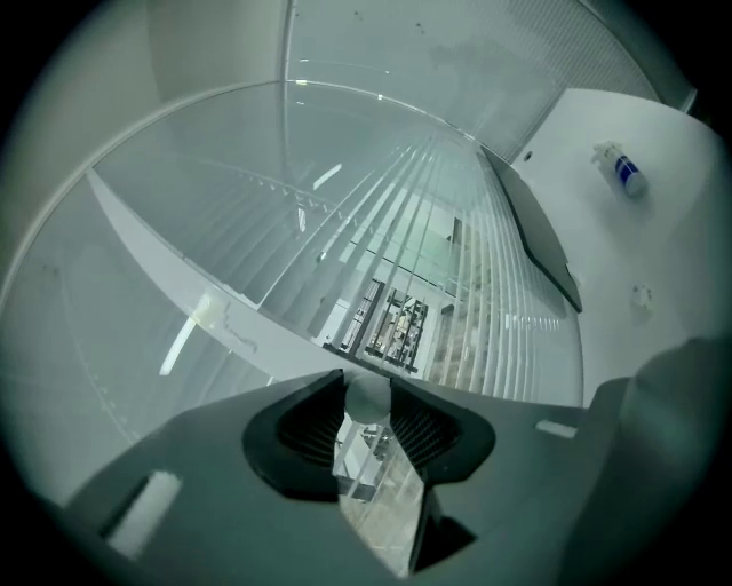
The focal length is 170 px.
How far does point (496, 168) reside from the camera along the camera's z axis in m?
0.397

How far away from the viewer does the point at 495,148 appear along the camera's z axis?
0.646 m

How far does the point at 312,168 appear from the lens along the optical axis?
0.248 metres

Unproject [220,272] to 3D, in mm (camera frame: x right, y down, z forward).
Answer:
(-142, -16, 140)

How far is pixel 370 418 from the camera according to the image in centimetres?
9.2

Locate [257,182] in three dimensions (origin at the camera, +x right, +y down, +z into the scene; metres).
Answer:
(-0.160, -0.159, 0.210)

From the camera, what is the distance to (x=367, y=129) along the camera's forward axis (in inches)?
15.33

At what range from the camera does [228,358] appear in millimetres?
107

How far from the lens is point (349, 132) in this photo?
355 mm

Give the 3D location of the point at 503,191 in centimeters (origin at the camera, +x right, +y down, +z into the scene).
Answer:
(33.3, -23.5, 31.8)

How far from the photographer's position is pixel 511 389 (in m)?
0.140

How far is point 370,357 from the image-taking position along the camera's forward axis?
140mm
